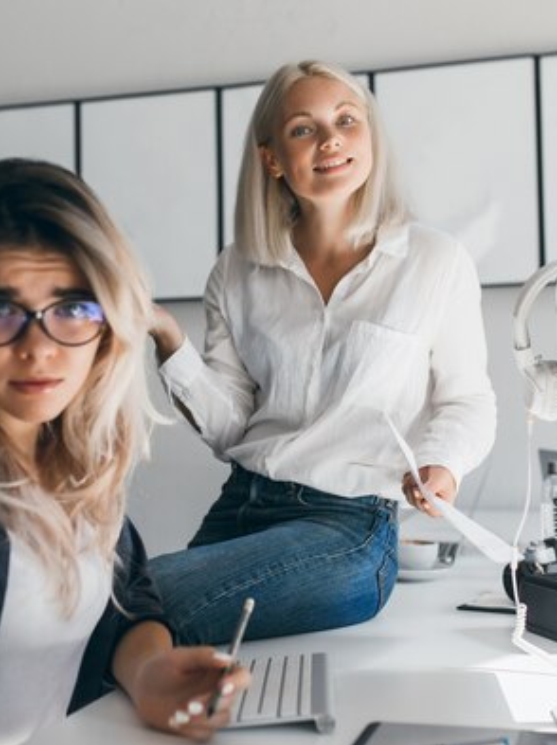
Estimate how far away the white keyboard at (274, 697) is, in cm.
86.0
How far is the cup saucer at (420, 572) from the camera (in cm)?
161.6
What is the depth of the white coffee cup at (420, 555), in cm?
163.0
